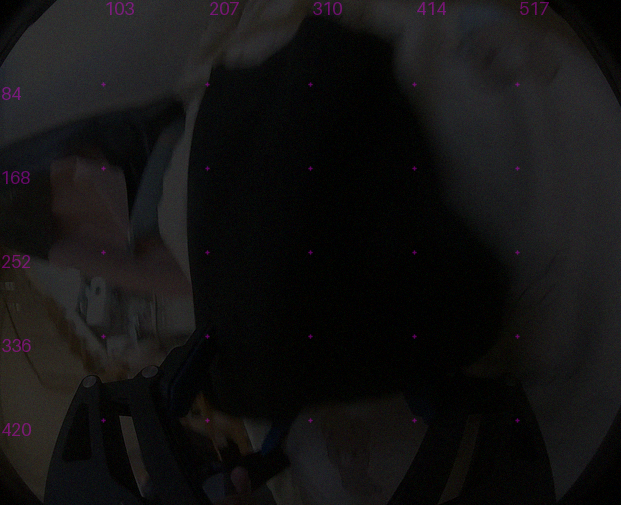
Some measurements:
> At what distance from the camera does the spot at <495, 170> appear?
The depth is 56 mm.
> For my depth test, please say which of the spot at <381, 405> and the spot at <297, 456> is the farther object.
The more distant is the spot at <297, 456>.
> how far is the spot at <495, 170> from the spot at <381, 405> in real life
120 mm or so.
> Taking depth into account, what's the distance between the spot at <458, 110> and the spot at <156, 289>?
roughly 918 mm
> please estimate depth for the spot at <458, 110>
The depth is 63 mm.
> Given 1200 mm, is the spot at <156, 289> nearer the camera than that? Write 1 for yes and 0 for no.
1
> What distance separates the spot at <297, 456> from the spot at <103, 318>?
My estimate is 2905 mm.
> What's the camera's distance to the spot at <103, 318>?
Its depth is about 1950 mm.
